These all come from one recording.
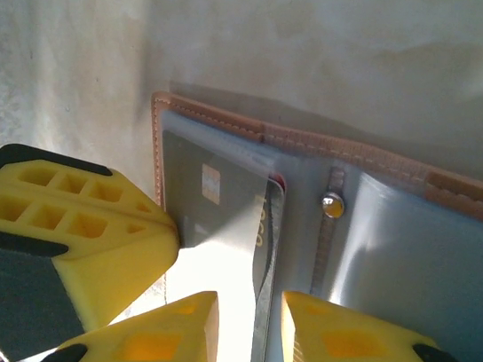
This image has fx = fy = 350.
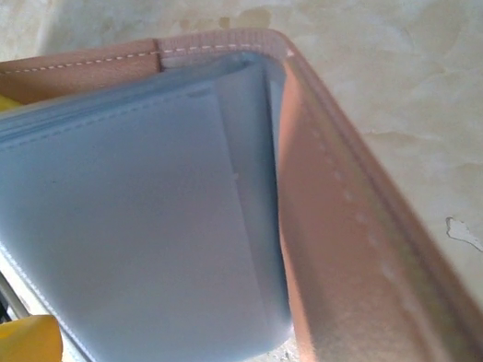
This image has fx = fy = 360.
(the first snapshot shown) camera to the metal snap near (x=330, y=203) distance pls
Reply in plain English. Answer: That's 0.088 meters.
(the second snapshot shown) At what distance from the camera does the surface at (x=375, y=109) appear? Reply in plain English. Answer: Maybe 0.172 meters.
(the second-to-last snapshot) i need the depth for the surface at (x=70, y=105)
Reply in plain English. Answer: About 0.202 meters.
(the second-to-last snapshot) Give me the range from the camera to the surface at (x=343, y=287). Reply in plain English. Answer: About 0.094 meters from the camera.
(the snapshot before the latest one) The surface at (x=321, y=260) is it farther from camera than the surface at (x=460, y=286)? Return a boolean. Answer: true
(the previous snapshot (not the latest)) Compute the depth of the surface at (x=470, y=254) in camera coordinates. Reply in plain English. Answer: The camera is 0.069 meters from the surface at (x=470, y=254).
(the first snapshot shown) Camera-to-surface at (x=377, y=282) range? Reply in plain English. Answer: 0.086 meters, roughly.
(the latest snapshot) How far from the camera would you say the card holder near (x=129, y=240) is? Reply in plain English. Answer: The depth is 0.084 meters.
